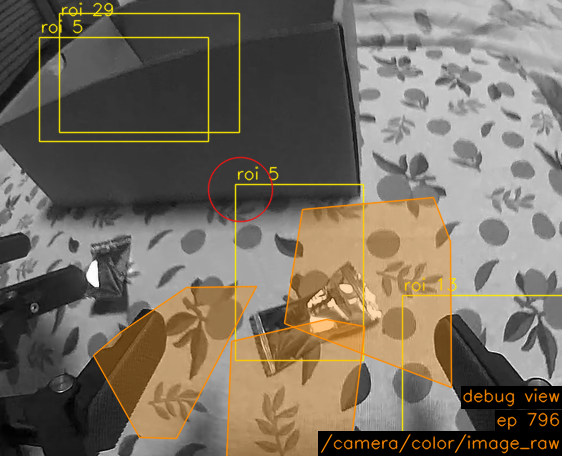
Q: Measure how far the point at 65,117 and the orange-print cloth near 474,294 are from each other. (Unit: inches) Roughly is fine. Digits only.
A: 11
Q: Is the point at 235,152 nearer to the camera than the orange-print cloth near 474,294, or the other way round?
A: orange-print cloth near 474,294
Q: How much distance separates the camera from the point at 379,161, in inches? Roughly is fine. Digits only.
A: 10
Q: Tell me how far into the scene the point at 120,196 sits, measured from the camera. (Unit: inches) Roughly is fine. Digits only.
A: 11
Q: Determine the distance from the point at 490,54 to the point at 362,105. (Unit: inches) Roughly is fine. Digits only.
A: 7
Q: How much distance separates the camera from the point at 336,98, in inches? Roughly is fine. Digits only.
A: 6
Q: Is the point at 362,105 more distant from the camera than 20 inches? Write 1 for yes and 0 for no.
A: 0
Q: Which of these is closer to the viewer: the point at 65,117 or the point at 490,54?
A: point at 65,117
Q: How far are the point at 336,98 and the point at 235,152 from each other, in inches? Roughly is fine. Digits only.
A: 3
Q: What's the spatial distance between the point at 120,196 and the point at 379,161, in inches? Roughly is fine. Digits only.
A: 9
